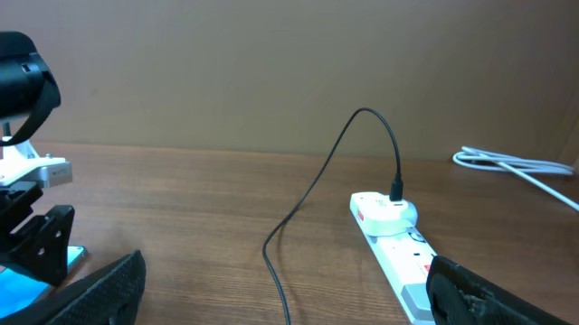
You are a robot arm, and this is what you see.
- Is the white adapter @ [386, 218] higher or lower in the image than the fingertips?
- higher
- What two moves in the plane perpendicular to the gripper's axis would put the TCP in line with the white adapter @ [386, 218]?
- 11.7 centimeters right, 13.4 centimeters down
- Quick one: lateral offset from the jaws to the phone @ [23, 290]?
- 27.0 centimeters left
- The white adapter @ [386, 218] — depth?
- about 34.8 centimeters
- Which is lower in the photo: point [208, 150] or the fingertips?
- the fingertips
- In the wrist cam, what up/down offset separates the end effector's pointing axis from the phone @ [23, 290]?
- 17.2 centimeters down
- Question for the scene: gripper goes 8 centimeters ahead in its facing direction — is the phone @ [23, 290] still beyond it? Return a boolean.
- true
